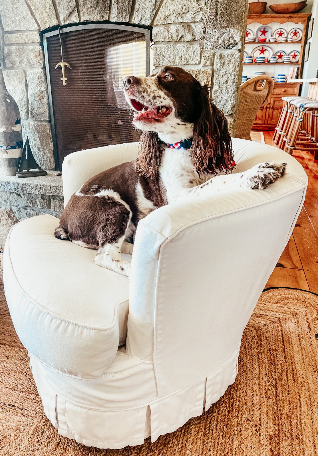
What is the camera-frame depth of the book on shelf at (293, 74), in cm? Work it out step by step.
Opposite edges: (292, 66), (288, 81)
Actual size parallel to the image plane: about 34.4 cm
Size in the image = sqrt((292 - 288)^2 + (81 - 66)^2) = 16 px
Focal length: about 350 px
Depth = focal length * actual size / size in the image = 350 * 34.4 / 16 = 752.5 cm
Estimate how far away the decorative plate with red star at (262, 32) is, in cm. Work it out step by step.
Opposite edges: (255, 32), (271, 32)
Actual size parallel to the image plane: about 36.2 cm
Size in the image = 271 - 255 = 16 px
Depth = focal length * actual size / size in the image = 350 * 36.2 / 16 = 791.9 cm
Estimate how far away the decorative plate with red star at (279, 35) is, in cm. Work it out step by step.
Opposite edges: (272, 34), (287, 34)
Actual size parallel to the image plane: about 32.8 cm
Size in the image = 287 - 272 = 15 px
Depth = focal length * actual size / size in the image = 350 * 32.8 / 15 = 765.3 cm
